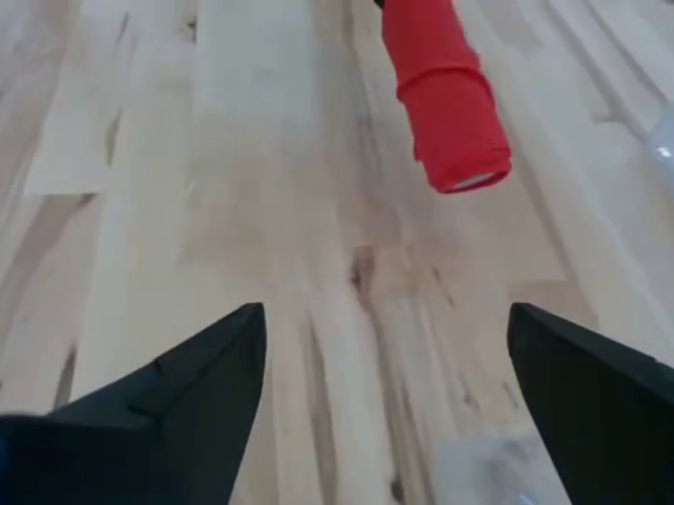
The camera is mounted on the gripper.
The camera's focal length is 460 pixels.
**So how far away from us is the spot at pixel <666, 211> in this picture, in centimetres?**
30.8

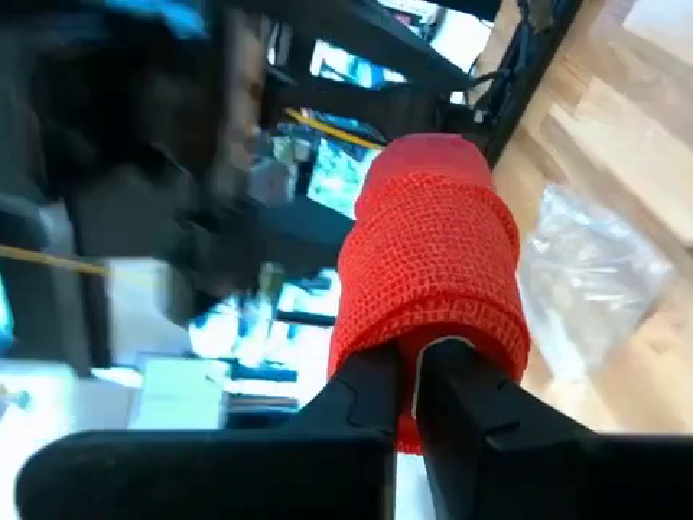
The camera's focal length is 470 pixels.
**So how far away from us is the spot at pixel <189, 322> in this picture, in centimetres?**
19.8

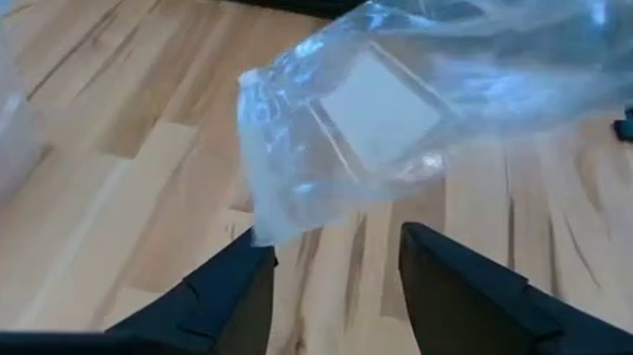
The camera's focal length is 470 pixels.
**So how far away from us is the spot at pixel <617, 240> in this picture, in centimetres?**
39.4

